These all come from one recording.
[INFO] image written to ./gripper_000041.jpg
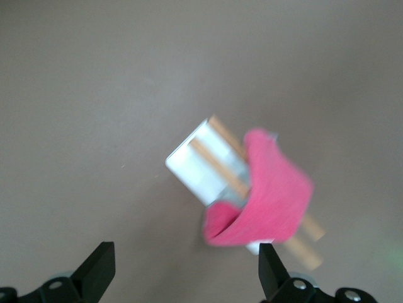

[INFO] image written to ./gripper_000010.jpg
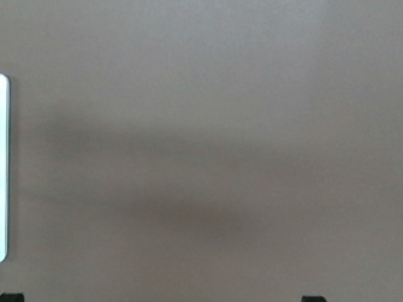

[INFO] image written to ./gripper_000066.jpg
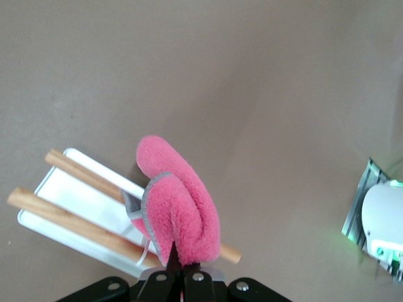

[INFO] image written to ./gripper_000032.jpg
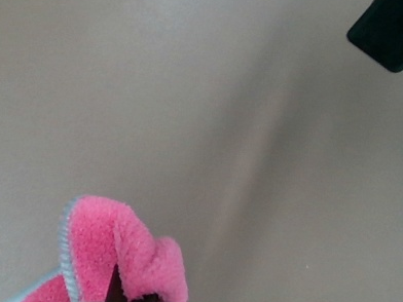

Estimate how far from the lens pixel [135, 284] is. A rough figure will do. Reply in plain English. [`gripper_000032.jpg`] It's 141 mm away.
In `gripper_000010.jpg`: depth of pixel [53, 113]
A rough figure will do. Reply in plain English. Depth: 557 mm.
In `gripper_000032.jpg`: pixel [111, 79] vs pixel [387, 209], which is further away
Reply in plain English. Probably pixel [387, 209].
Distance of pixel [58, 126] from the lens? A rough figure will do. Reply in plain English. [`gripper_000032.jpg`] That's 387 mm.
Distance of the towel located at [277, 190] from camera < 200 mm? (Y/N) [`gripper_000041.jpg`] N
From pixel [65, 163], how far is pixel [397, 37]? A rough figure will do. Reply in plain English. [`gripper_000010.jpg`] Straight line: 423 mm.
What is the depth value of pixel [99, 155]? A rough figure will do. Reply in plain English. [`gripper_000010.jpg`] Its depth is about 569 mm.
